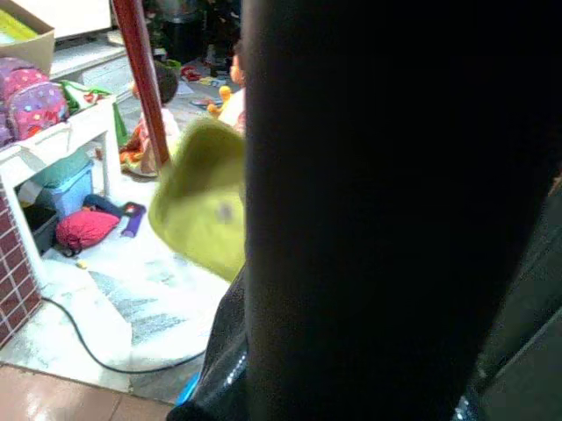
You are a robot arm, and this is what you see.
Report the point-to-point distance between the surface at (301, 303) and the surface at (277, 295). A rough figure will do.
5 millimeters
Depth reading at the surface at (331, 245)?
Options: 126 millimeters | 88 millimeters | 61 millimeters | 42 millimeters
61 millimeters
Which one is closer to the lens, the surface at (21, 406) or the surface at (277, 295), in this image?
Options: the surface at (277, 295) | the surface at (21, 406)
the surface at (277, 295)
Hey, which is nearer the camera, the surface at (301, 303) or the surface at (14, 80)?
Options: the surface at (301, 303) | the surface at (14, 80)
the surface at (301, 303)
